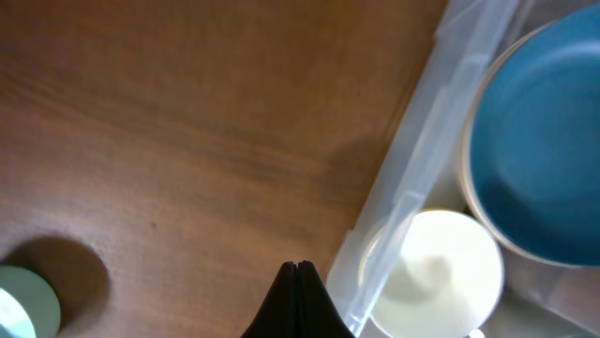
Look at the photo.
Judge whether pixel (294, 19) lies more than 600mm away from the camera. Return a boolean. False
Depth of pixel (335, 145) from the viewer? Depth: 298mm.
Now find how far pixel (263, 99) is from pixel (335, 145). Roughly 82mm in a straight line.
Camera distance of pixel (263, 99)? Pixel (263, 99) sits about 290mm away.
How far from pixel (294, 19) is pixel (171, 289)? That's roughly 295mm.
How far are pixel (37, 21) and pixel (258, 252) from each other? Roughly 298mm.
